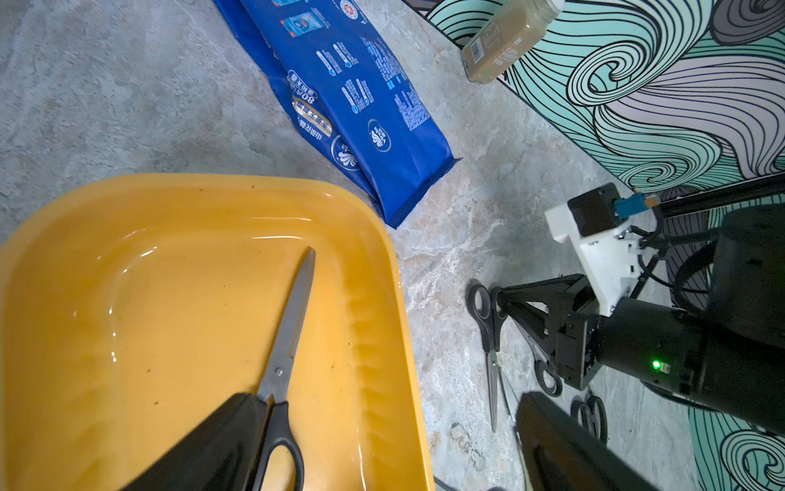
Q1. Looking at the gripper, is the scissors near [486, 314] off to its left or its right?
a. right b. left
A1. a. right

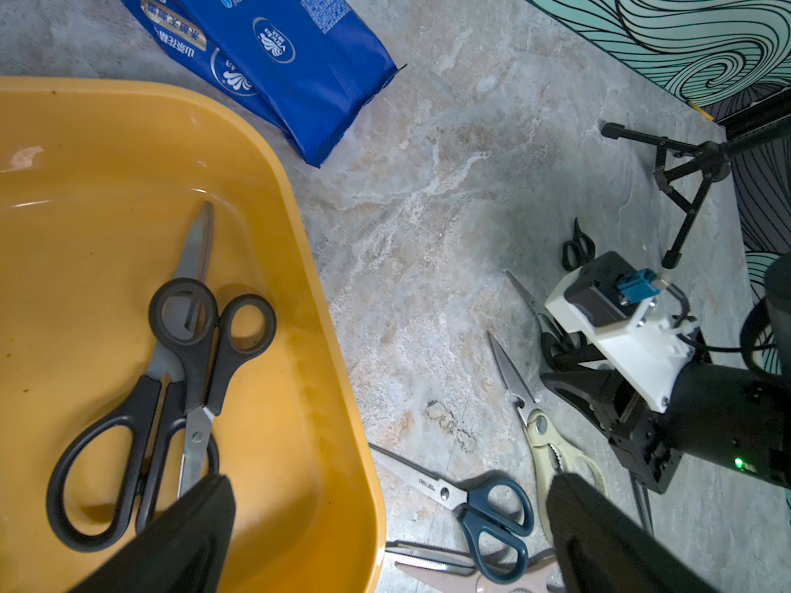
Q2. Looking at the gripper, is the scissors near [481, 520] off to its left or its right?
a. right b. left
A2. a. right

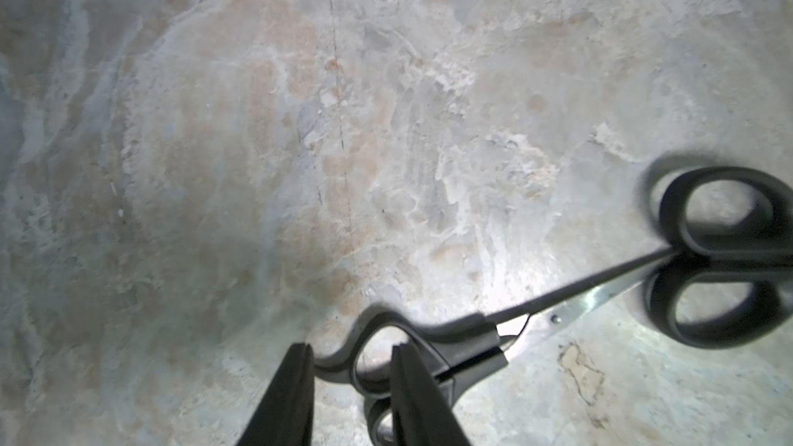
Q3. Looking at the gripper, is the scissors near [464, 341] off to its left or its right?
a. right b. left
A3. a. right

